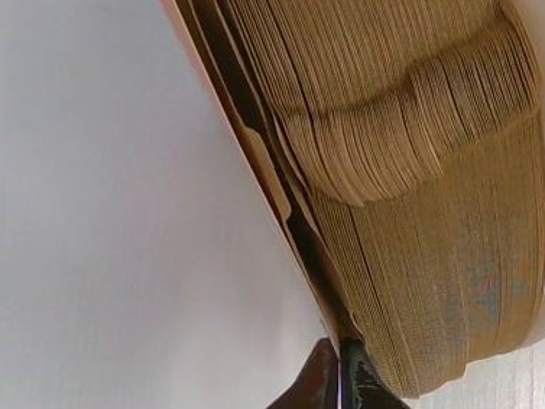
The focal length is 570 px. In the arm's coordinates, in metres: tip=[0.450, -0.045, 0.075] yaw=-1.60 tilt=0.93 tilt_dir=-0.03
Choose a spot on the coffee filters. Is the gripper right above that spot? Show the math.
Coffee filters: pixel (430, 126)
Where the gripper would land: (343, 342)
Error right in the picture ≈ 0.018 m
Error up in the picture ≈ 0.047 m
Picture right, in the arm's axes = (cos(yaw), sin(yaw)) = (cos(-1.60), sin(-1.60)) = (-0.029, -1.000)
Picture up, in the arm's axes = (-sin(yaw), cos(yaw)) = (1.000, -0.029)
Move = error right · picture right + error up · picture up = 0.018 · (-0.029, -1.000) + 0.047 · (1.000, -0.029) = (0.046, -0.019) m
Goal = tip + move = (0.450, -0.045) + (0.046, -0.019) = (0.496, -0.064) m
Distance to move = √(0.046² + (-0.019)²) = 0.050 m
Lined up (within 0.02 m)? 0.050 ≥ 0.02, so no
